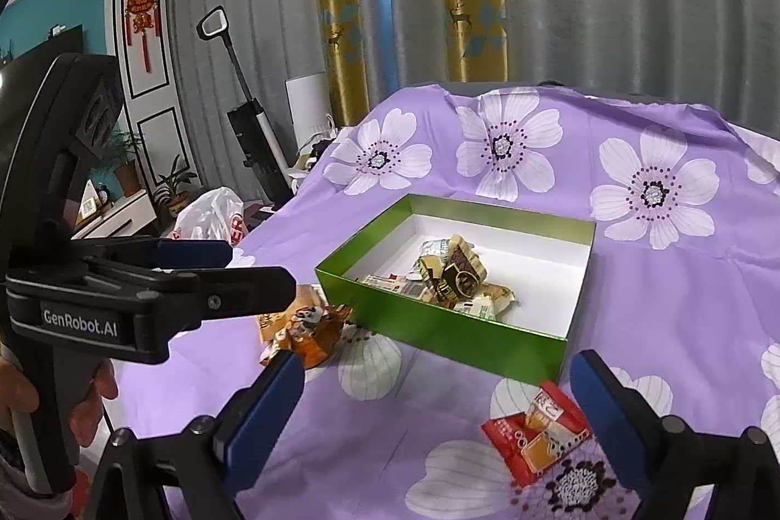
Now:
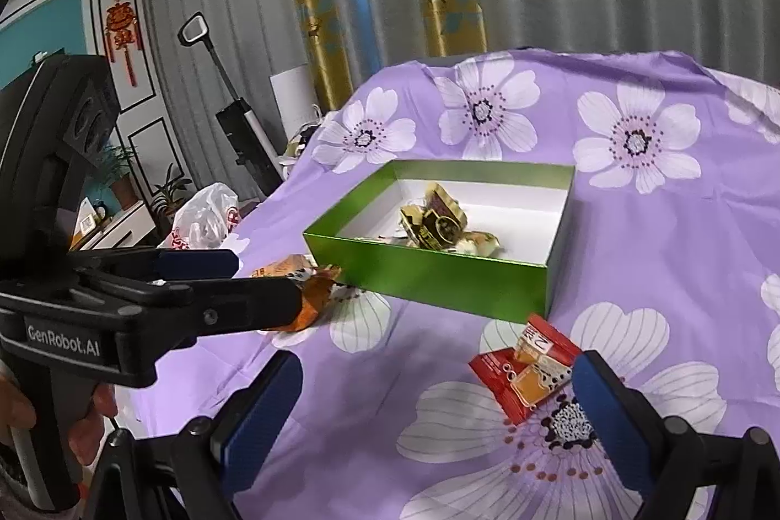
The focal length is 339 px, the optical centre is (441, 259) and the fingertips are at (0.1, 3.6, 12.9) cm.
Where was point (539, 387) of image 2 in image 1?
[547, 455]
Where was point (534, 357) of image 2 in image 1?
[544, 423]
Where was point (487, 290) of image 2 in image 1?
[500, 348]
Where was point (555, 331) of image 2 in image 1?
[566, 397]
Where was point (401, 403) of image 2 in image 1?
[410, 458]
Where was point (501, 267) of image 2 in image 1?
[519, 334]
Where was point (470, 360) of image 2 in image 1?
[482, 423]
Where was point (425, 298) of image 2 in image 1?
[437, 348]
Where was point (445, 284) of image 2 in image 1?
[459, 338]
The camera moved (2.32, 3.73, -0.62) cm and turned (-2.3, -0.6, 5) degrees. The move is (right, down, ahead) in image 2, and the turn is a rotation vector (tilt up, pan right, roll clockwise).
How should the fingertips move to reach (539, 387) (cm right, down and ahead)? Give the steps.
In image 1: (547, 455)
Lens distortion: too large to triangulate
Depth by eye ≈ 22.1 cm
Right of the camera ≈ 7.0 cm
Down from the camera ≈ 9.1 cm
From the fingertips = (right, down, depth) - fingertips = (7.0, 9.1, 22.1) - (0.1, 3.6, 12.9) = (6.9, 5.5, 9.2) cm
Between the fingers? no
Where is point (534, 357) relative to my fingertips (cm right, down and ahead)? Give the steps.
In image 1: (544, 423)
Lens distortion: too large to triangulate
Depth by eye ≈ 24.9 cm
Right of the camera ≈ 7.3 cm
Down from the camera ≈ 7.7 cm
From the fingertips = (right, down, depth) - fingertips = (7.3, 7.7, 24.9) - (0.1, 3.6, 12.9) = (7.2, 4.1, 12.0) cm
Between the fingers? no
